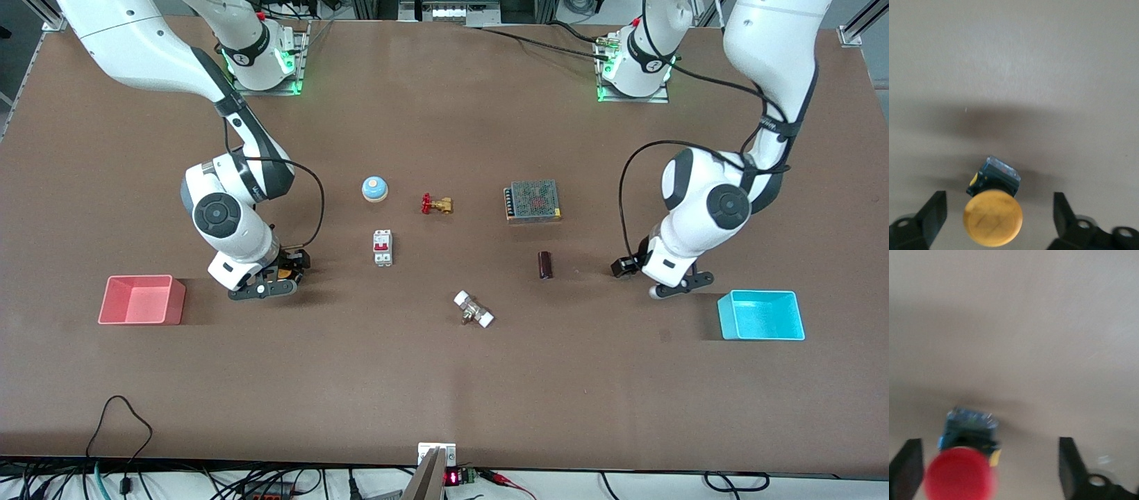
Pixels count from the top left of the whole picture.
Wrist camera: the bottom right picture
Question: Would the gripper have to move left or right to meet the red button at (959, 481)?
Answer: left

